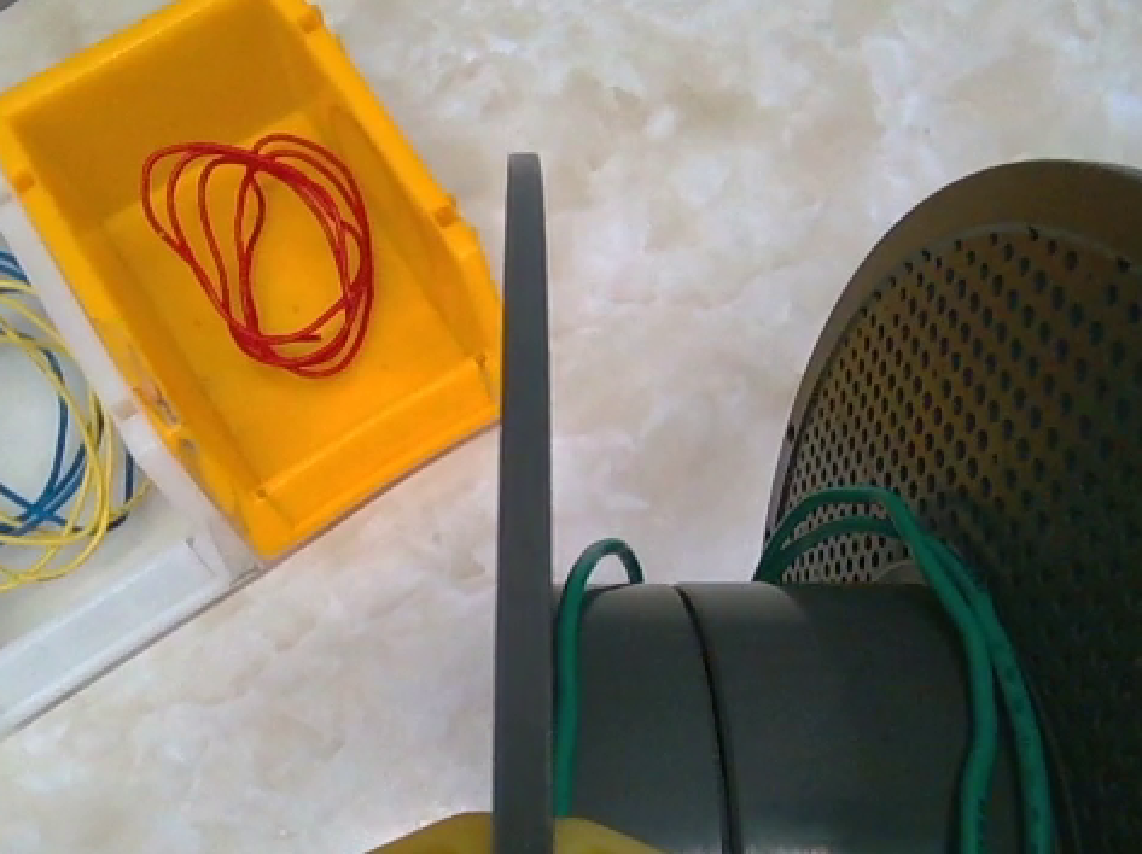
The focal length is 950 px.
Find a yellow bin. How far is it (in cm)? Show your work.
Position in the image: (242, 63)
Edges: (126, 32), (403, 474)
Size in pixels = √((403 − 126)² + (474 − 32)²) = 522 px
Real size ≈ 18.2 cm
Distance = focal length × real size / size in pixels = 950 × 18.2 / 522 = 33.1 cm
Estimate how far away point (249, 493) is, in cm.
33.5
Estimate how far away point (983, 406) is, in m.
0.12
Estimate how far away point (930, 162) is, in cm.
40.6
